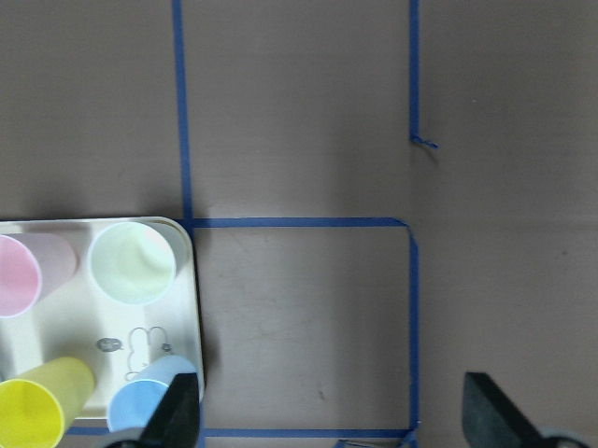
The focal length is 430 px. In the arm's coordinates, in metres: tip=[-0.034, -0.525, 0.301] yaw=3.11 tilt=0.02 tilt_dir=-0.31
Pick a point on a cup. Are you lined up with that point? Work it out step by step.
Cup: pixel (38, 261)
Spot straight below the gripper: (319, 251)
Error right in the picture ≈ -0.251 m
Error up in the picture ≈ 0.006 m (measured parallel to the ground, though from here the point appears below the landing spot)
Picture right, in the arm's axes = (cos(yaw), sin(yaw)) = (cos(3.11), sin(3.11)) = (-1.000, 0.032)
Picture up, in the arm's axes = (-sin(yaw), cos(yaw)) = (-0.032, -1.000)
Move = error right × picture right + error up × picture up = -0.251 × (-1.000, 0.032) + 0.006 × (-0.032, -1.000) = (0.251, -0.014) m
New position = tip + move = (-0.034, -0.525) + (0.251, -0.014) = (0.217, -0.539) m
Length of the move = √(0.251² + (-0.014)²) = 0.251 m
Lined up (within 0.02 m)? 0.251 ≥ 0.02, so no
